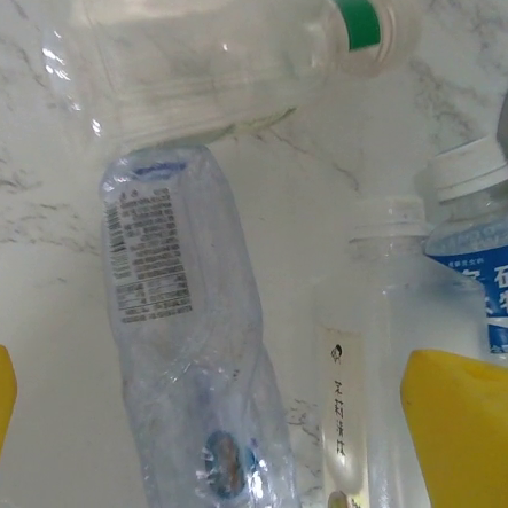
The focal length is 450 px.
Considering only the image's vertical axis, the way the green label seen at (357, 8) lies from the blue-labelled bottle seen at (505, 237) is up.
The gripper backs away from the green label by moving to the left.
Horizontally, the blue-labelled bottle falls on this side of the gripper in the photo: right
